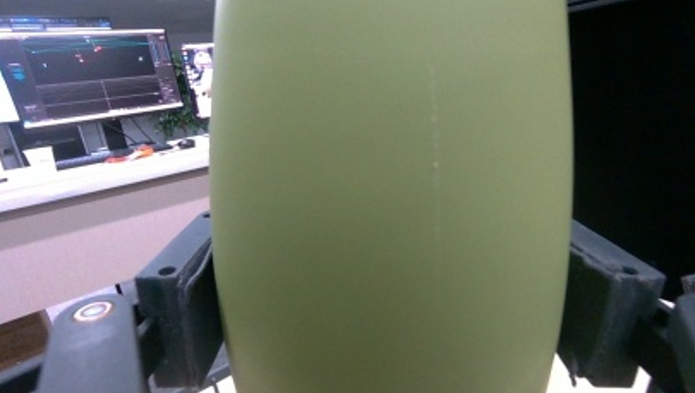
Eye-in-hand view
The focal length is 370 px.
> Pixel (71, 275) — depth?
1.265 metres
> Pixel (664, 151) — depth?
0.817 metres
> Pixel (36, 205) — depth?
1.162 metres
